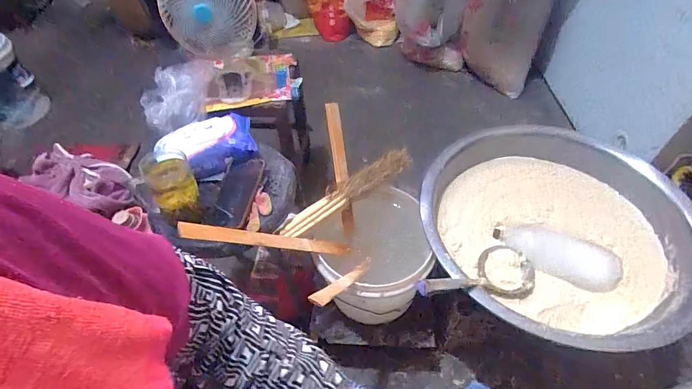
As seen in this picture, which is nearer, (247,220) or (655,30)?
(247,220)

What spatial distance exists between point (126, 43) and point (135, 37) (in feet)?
0.230

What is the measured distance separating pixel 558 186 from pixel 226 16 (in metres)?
0.894

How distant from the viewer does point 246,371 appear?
1.196 ft

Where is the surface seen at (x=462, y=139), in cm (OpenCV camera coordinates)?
(30.1, -14.2, 93.8)

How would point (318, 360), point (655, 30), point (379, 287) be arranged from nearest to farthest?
point (318, 360), point (379, 287), point (655, 30)

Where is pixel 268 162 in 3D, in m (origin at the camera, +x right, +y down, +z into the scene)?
(-0.165, -0.069, 0.776)

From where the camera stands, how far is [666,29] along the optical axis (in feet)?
4.309

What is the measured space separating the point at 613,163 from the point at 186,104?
1.034 m

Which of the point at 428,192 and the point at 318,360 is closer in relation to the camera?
the point at 318,360

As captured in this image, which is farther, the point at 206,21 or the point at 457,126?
the point at 457,126

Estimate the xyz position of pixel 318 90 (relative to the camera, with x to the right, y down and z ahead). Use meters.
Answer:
(-0.140, -0.522, 1.829)

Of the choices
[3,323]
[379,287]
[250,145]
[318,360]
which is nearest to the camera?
[3,323]

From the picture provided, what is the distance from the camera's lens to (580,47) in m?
1.435

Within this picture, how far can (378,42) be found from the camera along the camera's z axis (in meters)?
1.834

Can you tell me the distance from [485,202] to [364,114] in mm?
1062

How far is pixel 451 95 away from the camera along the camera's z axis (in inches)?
66.52

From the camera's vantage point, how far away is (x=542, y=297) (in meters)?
0.726

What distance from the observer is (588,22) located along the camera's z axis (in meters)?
1.378

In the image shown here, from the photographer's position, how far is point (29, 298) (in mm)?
169

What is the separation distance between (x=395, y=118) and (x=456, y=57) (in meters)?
0.380

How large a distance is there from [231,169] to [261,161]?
2.55 inches

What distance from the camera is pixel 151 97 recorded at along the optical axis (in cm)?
99.7
